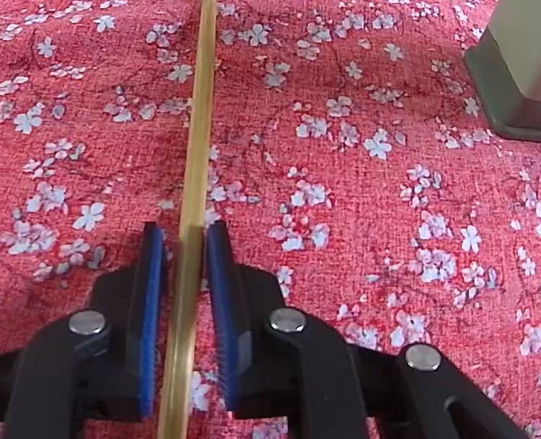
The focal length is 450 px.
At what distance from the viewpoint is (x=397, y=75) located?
182 millimetres

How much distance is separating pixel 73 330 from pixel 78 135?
88mm

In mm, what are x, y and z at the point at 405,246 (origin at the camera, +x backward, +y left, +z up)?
(-143, -45, -10)

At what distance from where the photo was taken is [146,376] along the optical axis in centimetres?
7.4

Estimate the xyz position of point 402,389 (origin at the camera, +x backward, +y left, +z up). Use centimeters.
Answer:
(-7.4, -2.5, -3.1)

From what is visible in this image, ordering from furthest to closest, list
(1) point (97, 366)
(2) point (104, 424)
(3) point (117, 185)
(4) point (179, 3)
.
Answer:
(4) point (179, 3)
(3) point (117, 185)
(2) point (104, 424)
(1) point (97, 366)

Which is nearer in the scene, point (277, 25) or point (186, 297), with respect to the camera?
point (186, 297)

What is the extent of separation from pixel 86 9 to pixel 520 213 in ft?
0.68

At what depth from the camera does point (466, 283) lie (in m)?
0.14

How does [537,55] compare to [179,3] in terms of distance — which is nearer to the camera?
[537,55]

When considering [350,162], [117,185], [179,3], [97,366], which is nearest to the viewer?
[97,366]

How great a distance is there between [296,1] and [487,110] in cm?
10.5

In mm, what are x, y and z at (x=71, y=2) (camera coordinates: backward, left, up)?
(-172, 91, 99)

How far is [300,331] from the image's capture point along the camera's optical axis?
0.274ft

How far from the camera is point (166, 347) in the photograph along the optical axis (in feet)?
0.37

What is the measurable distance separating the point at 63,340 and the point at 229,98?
113mm

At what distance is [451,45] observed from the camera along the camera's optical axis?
201 mm

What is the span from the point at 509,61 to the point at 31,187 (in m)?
0.20

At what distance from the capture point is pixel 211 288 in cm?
9.9

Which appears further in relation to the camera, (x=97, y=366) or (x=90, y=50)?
(x=90, y=50)

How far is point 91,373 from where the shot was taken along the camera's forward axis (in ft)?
0.23

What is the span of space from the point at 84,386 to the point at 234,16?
6.59 inches

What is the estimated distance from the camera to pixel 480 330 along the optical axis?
13.2 centimetres
